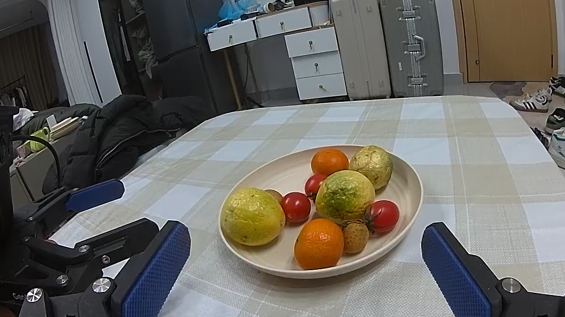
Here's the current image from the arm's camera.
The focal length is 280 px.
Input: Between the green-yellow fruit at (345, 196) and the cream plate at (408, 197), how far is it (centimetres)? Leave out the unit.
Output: 7.3
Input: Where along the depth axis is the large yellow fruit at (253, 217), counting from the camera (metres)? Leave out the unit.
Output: 0.224
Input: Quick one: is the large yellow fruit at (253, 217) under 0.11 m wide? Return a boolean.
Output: True
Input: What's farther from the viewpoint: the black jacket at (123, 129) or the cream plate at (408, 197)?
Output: black jacket
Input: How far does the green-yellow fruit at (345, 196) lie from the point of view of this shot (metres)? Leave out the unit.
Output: 0.225
